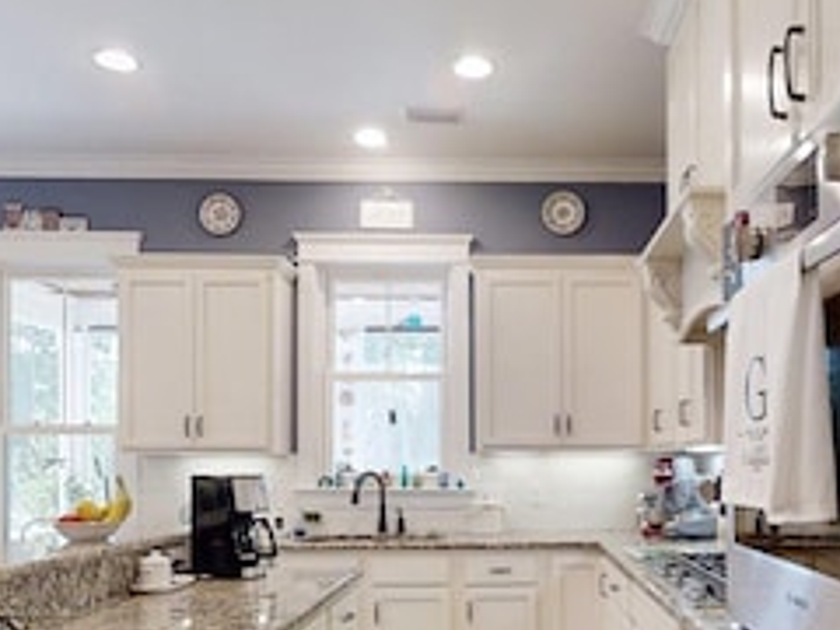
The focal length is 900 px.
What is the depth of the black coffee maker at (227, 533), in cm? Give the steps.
Edge pixels: (230, 474), (230, 578)
True span: about 35.4 cm
Apparent span = 578 - 474 = 104 px
Distance = focal length * true span / apparent span = 900 * 35.4 / 104 = 306.3 cm
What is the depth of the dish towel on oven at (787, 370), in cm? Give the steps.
Edge pixels: (787, 250), (786, 524)
True span: about 35.9 cm
Apparent span = sqrt((787 - 786)^2 + (524 - 250)^2) = 274 px
Distance = focal length * true span / apparent span = 900 * 35.9 / 274 = 117.9 cm
